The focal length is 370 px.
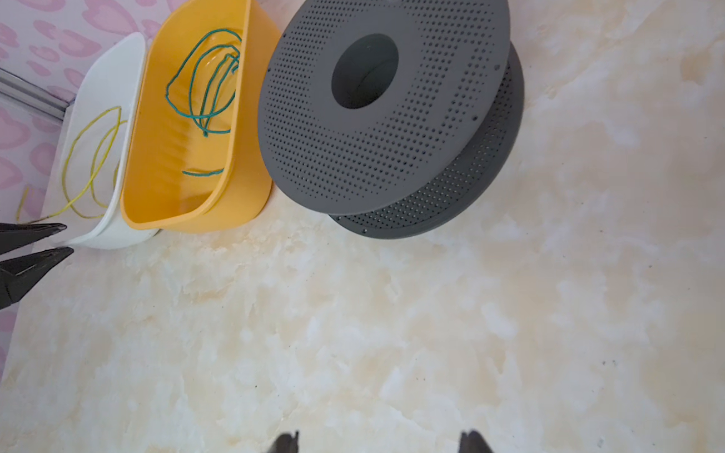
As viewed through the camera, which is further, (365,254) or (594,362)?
(365,254)

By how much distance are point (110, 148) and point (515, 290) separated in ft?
1.857

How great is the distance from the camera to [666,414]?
0.189 metres

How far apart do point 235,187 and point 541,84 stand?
25.8cm

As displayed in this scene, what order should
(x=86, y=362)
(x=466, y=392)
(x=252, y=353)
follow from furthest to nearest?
1. (x=86, y=362)
2. (x=252, y=353)
3. (x=466, y=392)

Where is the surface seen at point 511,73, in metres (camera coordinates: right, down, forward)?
(0.112, -0.107, 0.280)

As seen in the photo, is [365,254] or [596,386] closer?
[596,386]

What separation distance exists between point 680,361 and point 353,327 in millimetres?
206

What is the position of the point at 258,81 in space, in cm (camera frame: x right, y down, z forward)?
(-9.9, -12.9, 36.7)

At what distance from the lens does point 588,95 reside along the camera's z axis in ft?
0.823

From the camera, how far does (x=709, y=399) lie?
0.597ft

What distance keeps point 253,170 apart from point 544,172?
0.244 meters

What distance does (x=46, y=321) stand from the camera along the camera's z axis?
54.8 cm

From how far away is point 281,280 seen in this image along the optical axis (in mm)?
346

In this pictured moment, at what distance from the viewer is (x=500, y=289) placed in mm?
247

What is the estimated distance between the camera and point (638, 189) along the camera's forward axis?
222mm

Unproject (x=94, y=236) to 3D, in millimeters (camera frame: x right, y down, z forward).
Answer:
(-291, 11, 417)

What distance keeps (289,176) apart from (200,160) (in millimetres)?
224

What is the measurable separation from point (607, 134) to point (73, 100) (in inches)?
35.54

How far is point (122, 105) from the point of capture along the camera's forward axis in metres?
0.558

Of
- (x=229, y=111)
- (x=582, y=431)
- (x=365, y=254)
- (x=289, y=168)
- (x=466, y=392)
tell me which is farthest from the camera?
(x=229, y=111)

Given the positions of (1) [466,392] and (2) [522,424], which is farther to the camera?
(1) [466,392]

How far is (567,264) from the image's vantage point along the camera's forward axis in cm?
23.1
